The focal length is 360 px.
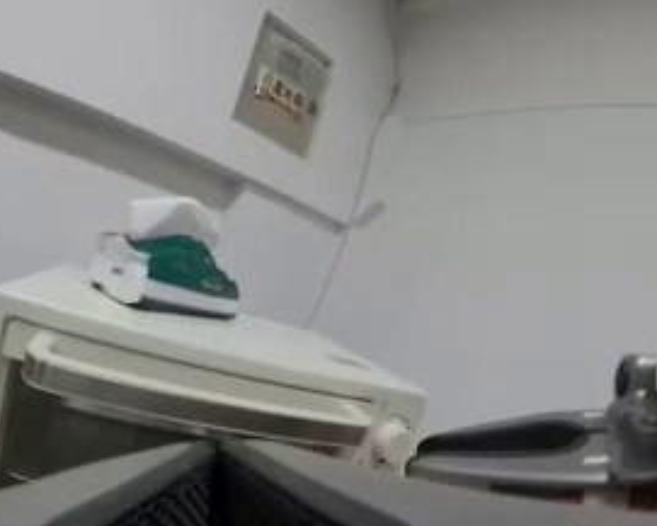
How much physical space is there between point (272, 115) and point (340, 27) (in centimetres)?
69.6

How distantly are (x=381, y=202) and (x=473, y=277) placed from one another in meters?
0.62

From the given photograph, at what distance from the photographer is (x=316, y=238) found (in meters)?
1.86

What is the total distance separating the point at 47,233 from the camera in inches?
39.68

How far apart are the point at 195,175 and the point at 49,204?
60.2 cm

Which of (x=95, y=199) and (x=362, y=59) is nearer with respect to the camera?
(x=95, y=199)

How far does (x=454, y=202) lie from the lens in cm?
173.0

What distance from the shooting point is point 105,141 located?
3.691ft

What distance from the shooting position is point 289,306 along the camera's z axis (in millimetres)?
1801

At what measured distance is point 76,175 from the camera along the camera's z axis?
106.2 cm

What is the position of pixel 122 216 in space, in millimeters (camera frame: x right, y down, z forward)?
(-761, -182, 1216)

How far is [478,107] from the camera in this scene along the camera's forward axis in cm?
175.3

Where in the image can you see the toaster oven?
[197, 379]

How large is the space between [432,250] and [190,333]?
156.2 cm

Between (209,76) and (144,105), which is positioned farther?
(209,76)

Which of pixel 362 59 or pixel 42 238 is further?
pixel 362 59

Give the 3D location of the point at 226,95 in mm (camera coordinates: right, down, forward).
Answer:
(-371, -671, 1341)

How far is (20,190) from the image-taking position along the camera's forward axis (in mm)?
920
